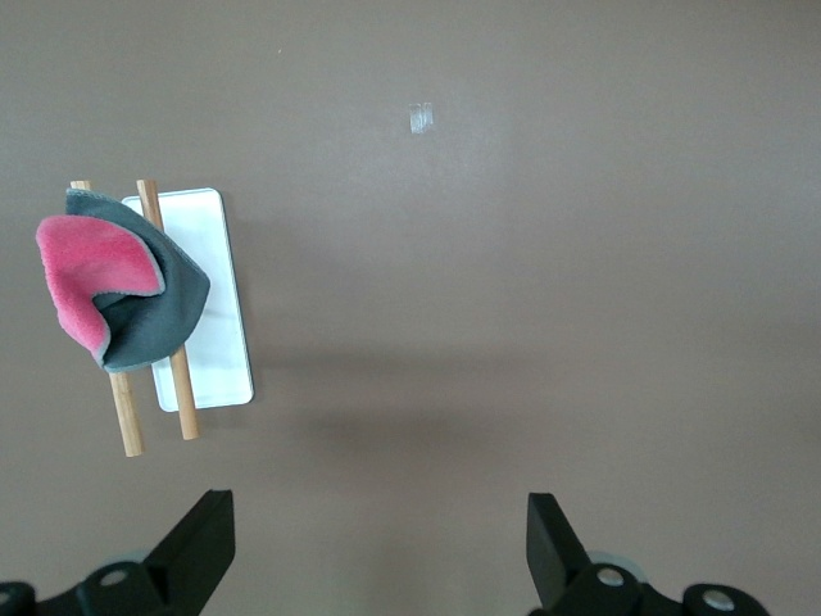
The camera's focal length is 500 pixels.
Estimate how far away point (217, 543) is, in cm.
13.8
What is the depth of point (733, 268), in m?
0.555
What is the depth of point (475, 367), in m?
0.567
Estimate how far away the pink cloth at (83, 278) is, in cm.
36.2
